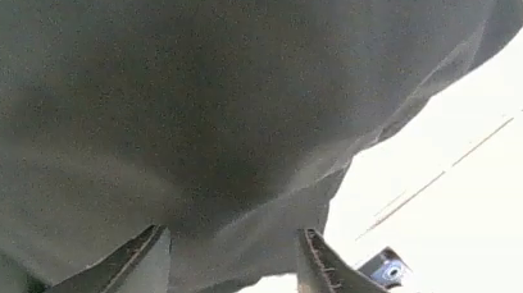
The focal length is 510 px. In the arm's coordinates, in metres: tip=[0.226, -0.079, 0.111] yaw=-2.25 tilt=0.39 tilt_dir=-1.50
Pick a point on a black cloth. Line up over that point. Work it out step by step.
Black cloth: at (96, 55)
Where the gripper would land: (196, 155)
Offset right in the image: about -0.029 m
Offset up in the image: about 0.042 m
Image right, in the arm's axes = (cos(yaw), sin(yaw)) = (cos(-2.25), sin(-2.25)) = (-0.628, -0.778)
Image up, in the arm's axes = (-sin(yaw), cos(yaw)) = (0.778, -0.628)
Move = offset right * image right + offset up * image up = -0.029 * (-0.628, -0.778) + 0.042 * (0.778, -0.628) = (0.051, -0.004) m
Target = tip + move = (0.226, -0.079) + (0.051, -0.004) = (0.277, -0.083) m
Length of the move = sqrt(0.051^2 + (-0.004)^2) = 0.051 m
Lined up before the move (within 0.02 m)? 0.051 >= 0.02, so no
